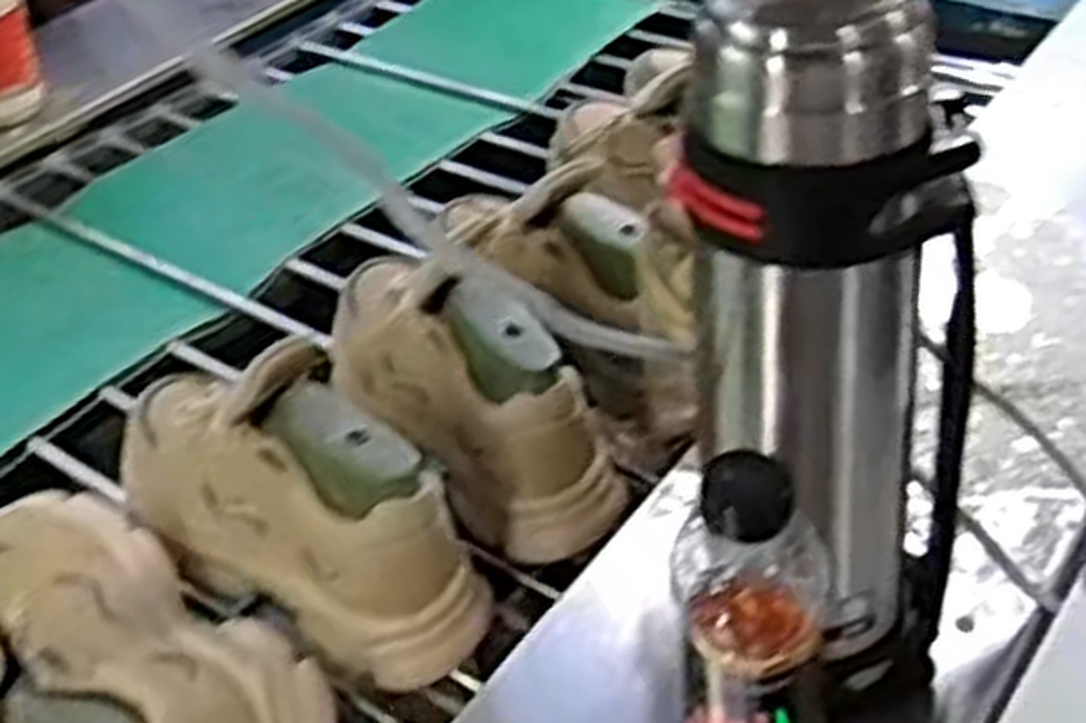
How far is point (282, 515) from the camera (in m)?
0.82
